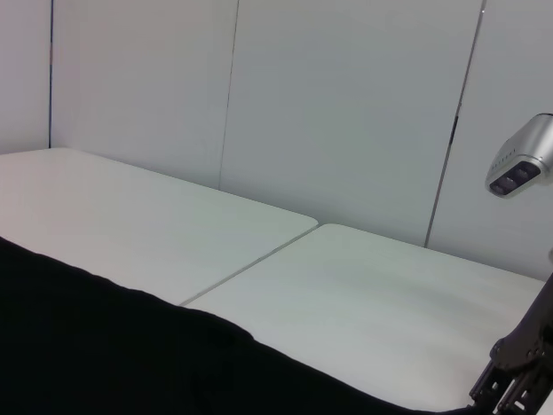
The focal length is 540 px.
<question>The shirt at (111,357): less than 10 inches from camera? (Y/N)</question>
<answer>N</answer>
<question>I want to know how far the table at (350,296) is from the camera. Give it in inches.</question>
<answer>I'd estimate 24.7 inches.</answer>
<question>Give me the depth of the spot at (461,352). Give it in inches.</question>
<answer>I'd say 21.2 inches.</answer>
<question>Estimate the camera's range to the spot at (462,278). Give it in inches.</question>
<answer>28.9 inches from the camera.</answer>
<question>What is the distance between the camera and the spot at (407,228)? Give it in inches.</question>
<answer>Estimated at 34.0 inches.</answer>
